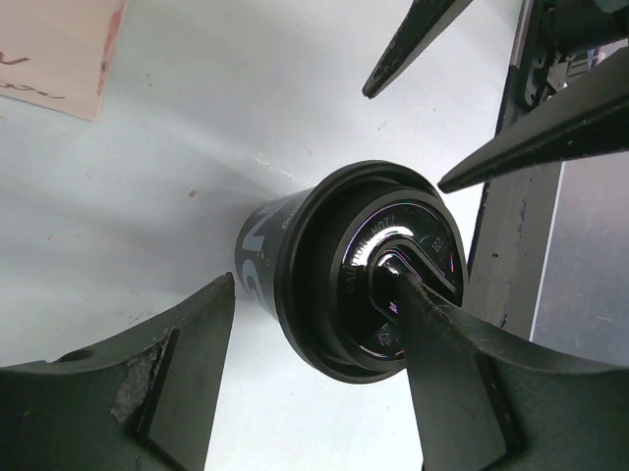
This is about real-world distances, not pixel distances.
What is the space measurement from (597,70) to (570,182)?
392 millimetres

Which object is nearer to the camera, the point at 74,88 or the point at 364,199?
the point at 364,199

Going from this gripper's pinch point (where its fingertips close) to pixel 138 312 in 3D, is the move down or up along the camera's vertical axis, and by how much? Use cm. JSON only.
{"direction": "down", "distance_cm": 2.0}

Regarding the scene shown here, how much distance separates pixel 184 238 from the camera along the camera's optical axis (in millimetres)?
206

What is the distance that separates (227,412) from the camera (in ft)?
0.731

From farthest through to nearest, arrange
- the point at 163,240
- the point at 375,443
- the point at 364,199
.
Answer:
the point at 375,443 > the point at 163,240 > the point at 364,199

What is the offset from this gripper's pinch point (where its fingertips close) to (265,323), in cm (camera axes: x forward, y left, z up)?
(8.5, 3.0, -3.4)

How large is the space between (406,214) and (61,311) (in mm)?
161

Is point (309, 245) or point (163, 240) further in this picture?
point (163, 240)

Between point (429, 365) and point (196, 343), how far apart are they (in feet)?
0.210

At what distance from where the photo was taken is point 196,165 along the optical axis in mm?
207

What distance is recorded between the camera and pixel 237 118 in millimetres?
219

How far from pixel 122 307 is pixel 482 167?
0.176m

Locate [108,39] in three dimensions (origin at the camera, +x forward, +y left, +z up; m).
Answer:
(0.182, 0.100, 0.095)

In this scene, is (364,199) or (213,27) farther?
(213,27)

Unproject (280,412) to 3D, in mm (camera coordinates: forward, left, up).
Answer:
(243, 24, -111)

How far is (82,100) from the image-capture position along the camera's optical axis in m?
0.176

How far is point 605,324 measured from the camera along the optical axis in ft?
1.703

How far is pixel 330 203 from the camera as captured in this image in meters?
0.145

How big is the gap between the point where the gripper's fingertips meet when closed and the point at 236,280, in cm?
8.7

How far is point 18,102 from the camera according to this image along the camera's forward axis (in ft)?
0.539

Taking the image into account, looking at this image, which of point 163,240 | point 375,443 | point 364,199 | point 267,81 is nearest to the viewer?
point 364,199

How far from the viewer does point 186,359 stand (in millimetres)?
96

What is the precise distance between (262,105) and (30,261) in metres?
0.143

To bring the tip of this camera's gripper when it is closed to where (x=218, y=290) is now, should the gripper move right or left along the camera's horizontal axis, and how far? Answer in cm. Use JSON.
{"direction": "left", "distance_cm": 3.1}

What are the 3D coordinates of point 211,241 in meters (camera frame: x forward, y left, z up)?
(0.214, 0.059, -0.002)

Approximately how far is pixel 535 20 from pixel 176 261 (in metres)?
0.406
